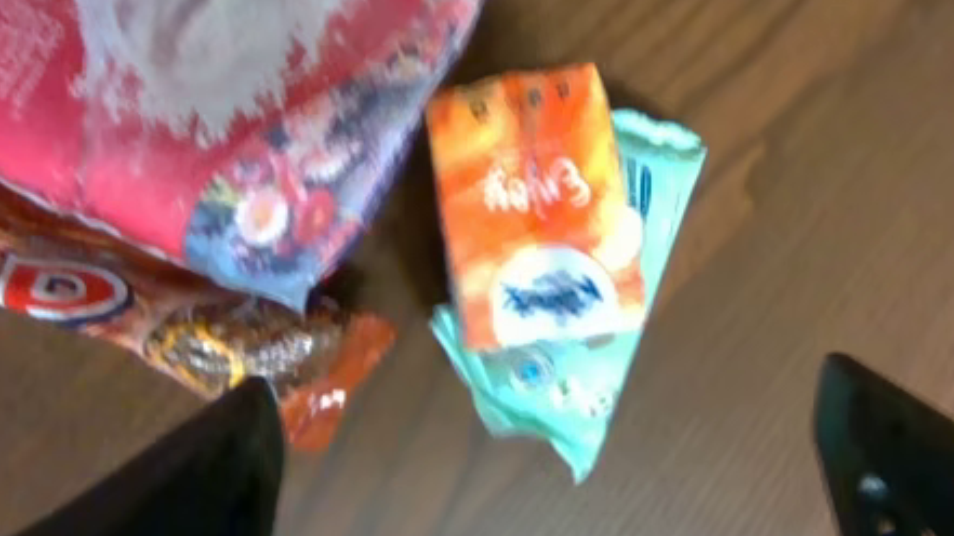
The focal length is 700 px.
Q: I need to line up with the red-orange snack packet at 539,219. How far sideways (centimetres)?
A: 0.2 cm to the right.
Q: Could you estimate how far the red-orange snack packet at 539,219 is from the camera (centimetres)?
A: Around 19.1 cm.
